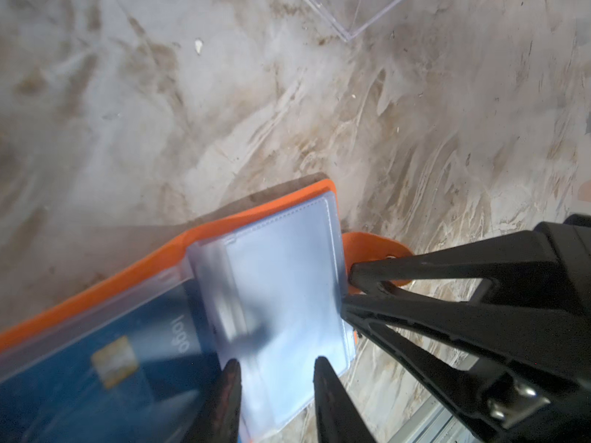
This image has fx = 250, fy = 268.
> Not the pixel distance, the real one: how far is the point at x=380, y=281 from the point at x=574, y=182?
About 513 mm
> Are the camera and the point at x=354, y=230 separated by more than 90 mm?
Yes
> Which is the more faraway one, the point at x=506, y=139 or the point at x=234, y=215?
The point at x=506, y=139
> Is the point at x=574, y=182 more remote from the camera than the point at x=510, y=128?
Yes
> Can you tell how far the point at x=524, y=321 is from the camera?
About 87 mm
> Quick one: depth of the point at x=380, y=281?
About 132 mm
> What's the as-the-crow-flies distance from the point at x=510, y=128 to the point at x=354, y=230?
About 215 mm
